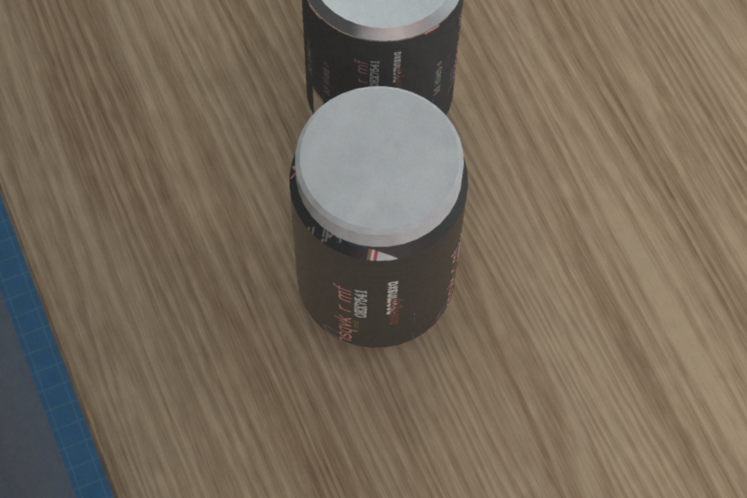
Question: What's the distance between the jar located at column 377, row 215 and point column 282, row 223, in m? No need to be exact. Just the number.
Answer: 0.14

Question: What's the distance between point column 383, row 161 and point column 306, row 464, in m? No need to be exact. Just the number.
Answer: 0.16

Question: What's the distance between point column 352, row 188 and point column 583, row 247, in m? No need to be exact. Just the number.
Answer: 0.17

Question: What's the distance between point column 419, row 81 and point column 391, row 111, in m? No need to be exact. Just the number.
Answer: 0.08

